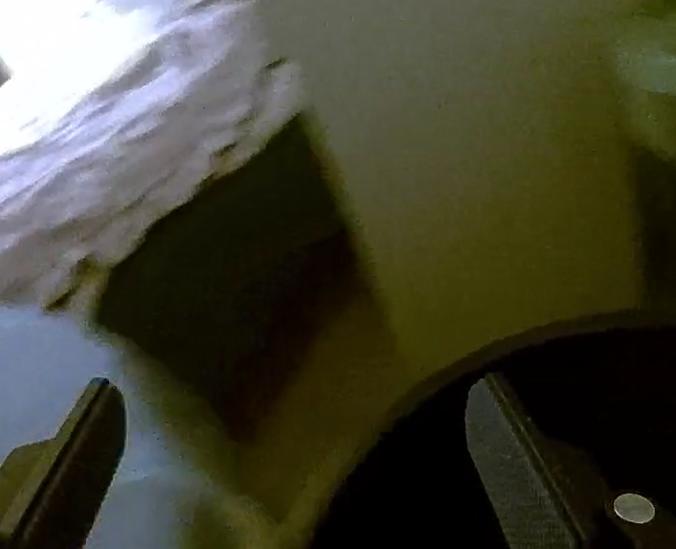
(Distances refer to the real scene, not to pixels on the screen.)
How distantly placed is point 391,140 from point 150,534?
0.487 metres

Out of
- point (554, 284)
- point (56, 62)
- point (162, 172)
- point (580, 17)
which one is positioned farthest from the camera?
point (56, 62)

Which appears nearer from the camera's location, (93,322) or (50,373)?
(50,373)

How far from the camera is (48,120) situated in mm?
1699

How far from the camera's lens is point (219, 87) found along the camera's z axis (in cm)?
102.7

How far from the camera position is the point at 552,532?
77 millimetres

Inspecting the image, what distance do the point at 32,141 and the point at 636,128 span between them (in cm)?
169.1

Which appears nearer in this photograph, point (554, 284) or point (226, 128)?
point (554, 284)

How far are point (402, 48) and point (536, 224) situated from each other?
0.230 metres

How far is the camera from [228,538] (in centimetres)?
22.4

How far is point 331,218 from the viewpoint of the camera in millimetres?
1155

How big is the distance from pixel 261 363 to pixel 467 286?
16.94 inches

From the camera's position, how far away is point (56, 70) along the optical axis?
2059 millimetres

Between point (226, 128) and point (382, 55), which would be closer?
point (382, 55)

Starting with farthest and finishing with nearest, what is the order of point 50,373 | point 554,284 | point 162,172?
1. point 162,172
2. point 554,284
3. point 50,373

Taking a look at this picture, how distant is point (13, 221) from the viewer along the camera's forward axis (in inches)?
29.32

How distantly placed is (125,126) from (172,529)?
2.917 ft

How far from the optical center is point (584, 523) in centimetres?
7.3

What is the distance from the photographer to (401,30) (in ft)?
1.689

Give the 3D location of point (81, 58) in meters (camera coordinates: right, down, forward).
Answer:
(-0.952, -0.804, 1.957)

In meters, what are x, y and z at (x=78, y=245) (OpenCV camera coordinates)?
(-0.351, -0.036, 0.747)

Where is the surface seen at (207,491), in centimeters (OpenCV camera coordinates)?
(-5.2, 9.0, 22.8)

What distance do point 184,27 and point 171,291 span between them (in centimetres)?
90.5
